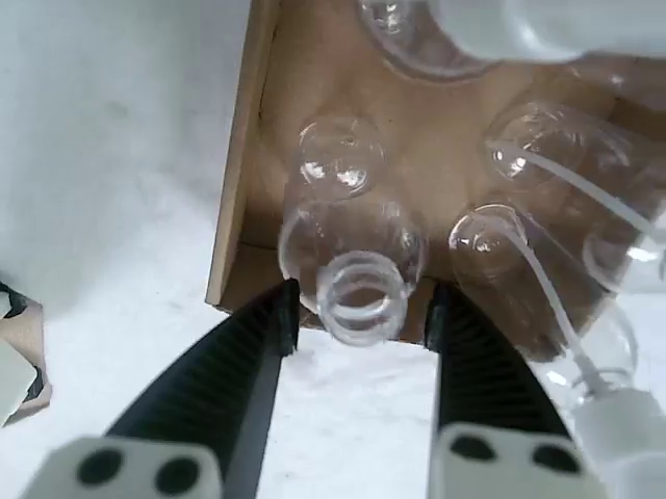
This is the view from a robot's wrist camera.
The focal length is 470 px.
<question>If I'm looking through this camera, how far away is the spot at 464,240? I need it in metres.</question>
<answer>About 0.229 m.</answer>
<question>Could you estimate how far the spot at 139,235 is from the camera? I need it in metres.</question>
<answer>About 0.214 m.</answer>
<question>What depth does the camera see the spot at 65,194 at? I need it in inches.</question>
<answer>About 8.0 in.</answer>
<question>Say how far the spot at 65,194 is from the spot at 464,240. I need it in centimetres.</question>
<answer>About 18.1 cm.</answer>
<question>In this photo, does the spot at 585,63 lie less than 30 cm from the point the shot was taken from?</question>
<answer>Yes.</answer>
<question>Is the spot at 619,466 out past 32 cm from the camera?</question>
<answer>No.</answer>
